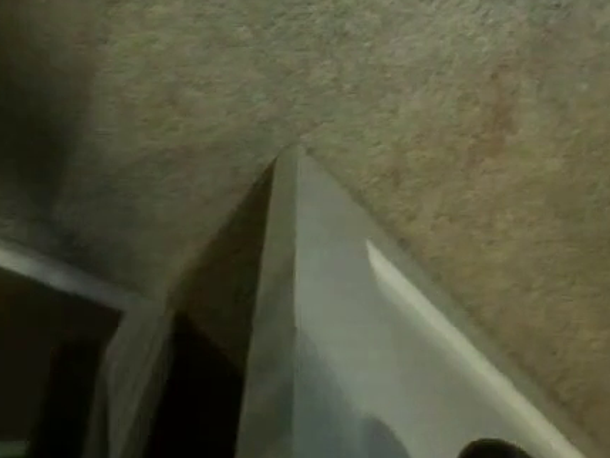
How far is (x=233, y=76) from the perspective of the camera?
122.0 cm

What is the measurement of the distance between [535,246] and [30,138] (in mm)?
615

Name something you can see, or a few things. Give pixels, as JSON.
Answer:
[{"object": "door", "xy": [357, 333]}]

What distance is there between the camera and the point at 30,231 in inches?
49.57

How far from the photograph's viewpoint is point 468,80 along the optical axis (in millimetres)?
1225

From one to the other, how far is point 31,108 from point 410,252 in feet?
1.589

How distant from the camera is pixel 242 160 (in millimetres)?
1243

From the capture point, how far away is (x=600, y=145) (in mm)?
1244

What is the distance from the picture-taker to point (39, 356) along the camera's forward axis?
1.029 meters

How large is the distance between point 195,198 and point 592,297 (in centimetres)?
48.6

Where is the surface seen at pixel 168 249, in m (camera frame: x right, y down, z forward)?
(-0.169, 0.025, 1.266)

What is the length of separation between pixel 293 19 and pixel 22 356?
0.493 m

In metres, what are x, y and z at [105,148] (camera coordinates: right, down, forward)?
(-0.240, -0.097, 1.237)

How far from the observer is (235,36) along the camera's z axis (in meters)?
1.210

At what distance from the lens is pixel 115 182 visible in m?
1.247
